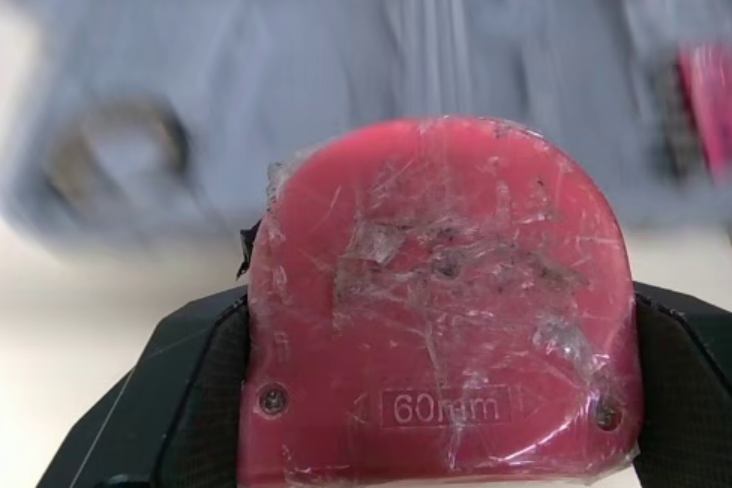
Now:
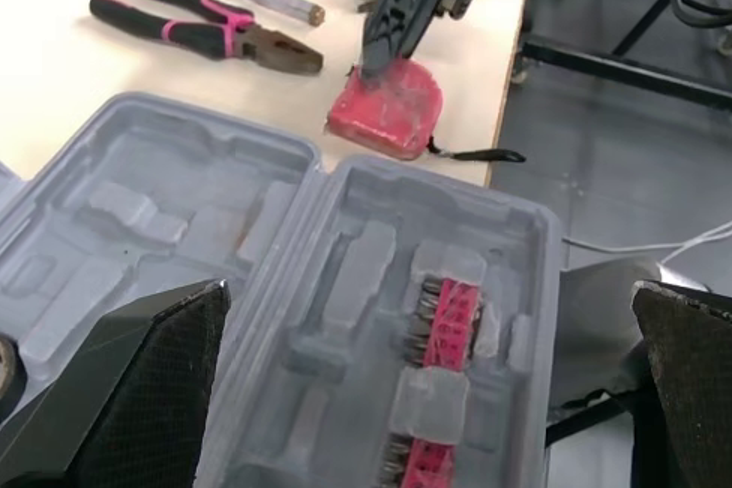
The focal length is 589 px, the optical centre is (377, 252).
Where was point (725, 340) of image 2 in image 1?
on the gripper
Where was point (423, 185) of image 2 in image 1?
out of view
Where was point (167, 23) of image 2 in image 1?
out of view
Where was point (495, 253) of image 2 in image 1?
out of view
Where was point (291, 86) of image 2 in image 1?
out of view
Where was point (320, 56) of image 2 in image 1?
out of view
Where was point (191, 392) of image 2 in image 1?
on the gripper
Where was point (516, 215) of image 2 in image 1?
out of view
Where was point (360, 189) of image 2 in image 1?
out of view
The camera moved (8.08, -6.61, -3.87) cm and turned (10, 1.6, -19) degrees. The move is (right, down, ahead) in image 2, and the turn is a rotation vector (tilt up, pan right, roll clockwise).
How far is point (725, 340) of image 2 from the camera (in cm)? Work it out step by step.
In image 1: it moves with the camera, so can't triangulate
Depth by eye ≈ 7.8 cm
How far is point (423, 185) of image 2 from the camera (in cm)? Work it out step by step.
In image 1: out of view, so can't triangulate
Depth by eye ≈ 30.3 cm
